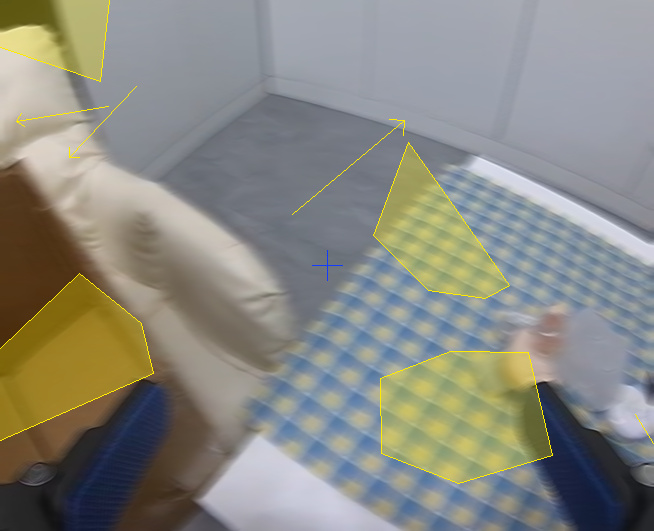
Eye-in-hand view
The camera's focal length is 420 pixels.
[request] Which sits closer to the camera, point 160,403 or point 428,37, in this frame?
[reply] Point 160,403
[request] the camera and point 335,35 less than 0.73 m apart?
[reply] No
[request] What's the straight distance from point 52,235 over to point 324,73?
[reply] 1.245 m
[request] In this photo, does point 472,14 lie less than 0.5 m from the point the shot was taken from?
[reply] No
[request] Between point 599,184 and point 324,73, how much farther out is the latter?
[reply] 0.275 m
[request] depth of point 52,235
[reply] 0.360 m
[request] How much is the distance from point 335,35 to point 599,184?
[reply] 0.991 m
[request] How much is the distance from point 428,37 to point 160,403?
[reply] 1.270 m
